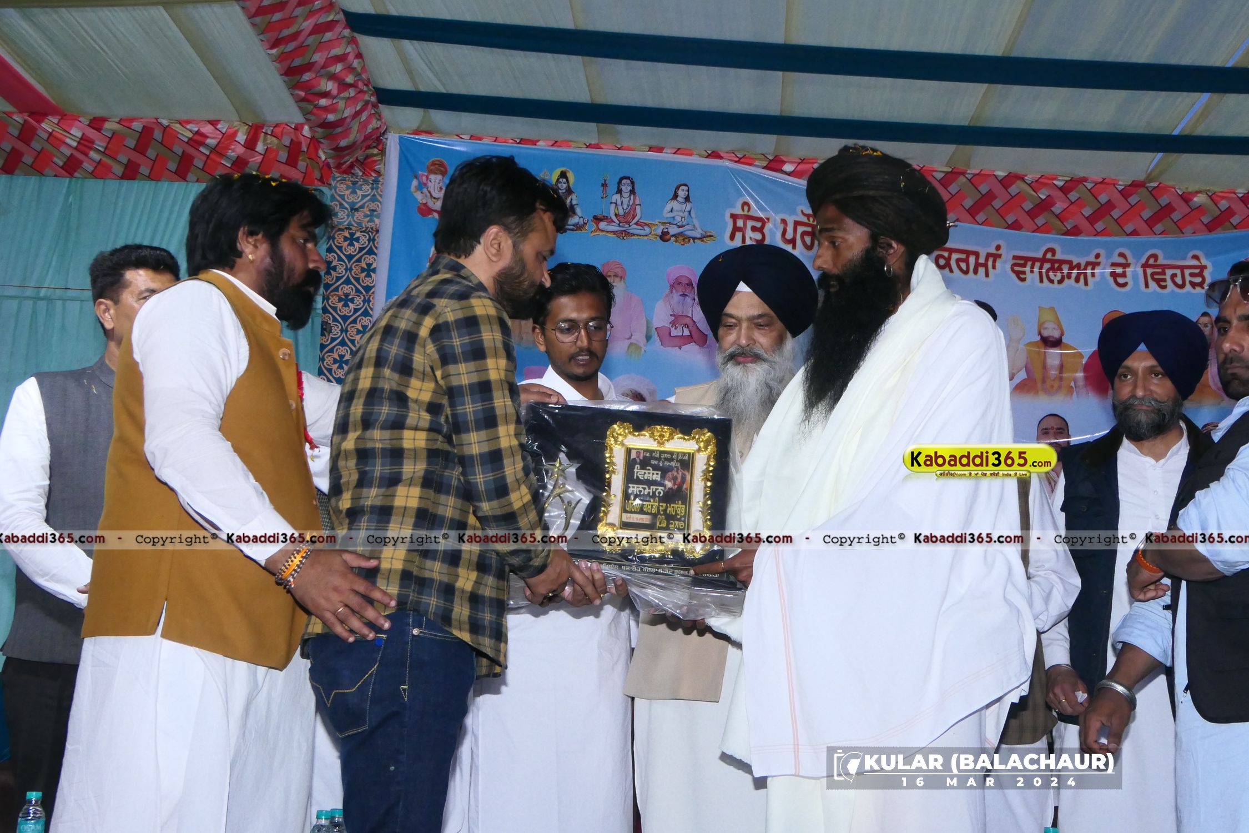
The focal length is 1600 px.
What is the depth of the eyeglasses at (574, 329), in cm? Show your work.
Opposite edges: (551, 329), (610, 329)
Real span ≈ 12.9 cm
Span in pixels = 610 - 551 = 59 px
Depth = focal length × real span / span in pixels = 1600 × 12.9 / 59 = 349.8 cm
